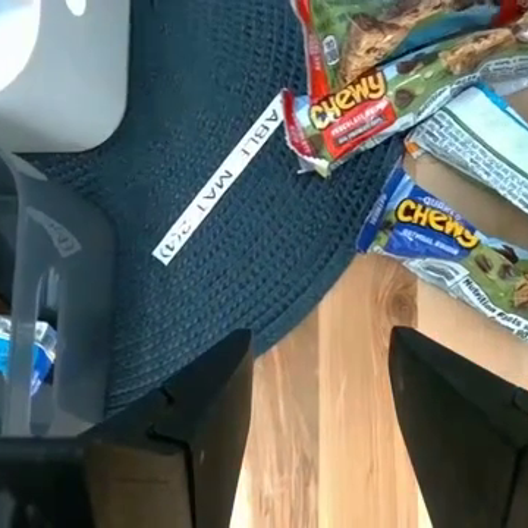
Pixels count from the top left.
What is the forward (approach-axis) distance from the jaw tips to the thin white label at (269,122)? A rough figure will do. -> About 13 centimeters along the axis.
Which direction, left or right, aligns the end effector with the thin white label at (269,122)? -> The answer is left.
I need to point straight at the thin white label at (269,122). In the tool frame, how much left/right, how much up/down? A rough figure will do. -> It's 2 centimeters left and 4 centimeters up.
